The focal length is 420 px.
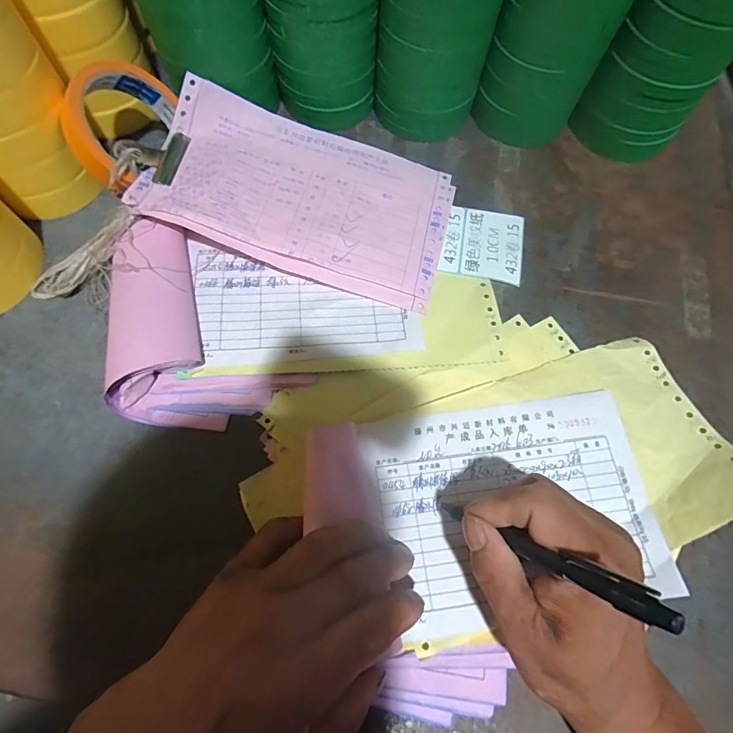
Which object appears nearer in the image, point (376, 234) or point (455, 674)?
point (455, 674)

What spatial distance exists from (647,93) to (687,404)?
0.263 metres

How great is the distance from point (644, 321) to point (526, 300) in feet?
0.303

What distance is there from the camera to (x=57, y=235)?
0.343 meters

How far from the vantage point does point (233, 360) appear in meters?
0.301

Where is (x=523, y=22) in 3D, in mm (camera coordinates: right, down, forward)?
(120, -264, 321)

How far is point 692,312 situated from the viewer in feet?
1.105

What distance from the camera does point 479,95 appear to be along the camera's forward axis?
1.271 ft

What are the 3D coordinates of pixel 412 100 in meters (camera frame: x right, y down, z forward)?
(0.040, -0.233, 0.367)

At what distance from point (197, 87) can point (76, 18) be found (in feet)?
0.285

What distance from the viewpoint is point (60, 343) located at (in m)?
0.310

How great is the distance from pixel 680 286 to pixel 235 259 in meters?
0.365

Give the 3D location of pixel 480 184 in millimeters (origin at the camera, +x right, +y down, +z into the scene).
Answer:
(105, -166, 382)

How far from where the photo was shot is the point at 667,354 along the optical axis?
1.048ft

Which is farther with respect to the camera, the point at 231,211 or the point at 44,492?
the point at 231,211

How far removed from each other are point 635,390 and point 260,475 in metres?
0.270

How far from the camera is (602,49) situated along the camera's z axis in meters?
0.333

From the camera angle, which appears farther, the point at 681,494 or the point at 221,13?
the point at 221,13

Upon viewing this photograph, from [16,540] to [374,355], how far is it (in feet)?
0.834

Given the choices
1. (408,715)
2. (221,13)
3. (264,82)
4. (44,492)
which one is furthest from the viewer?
(264,82)

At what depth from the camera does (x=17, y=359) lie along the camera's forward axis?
0.997ft

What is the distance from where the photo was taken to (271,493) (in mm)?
271

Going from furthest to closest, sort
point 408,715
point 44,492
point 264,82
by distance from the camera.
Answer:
1. point 264,82
2. point 44,492
3. point 408,715
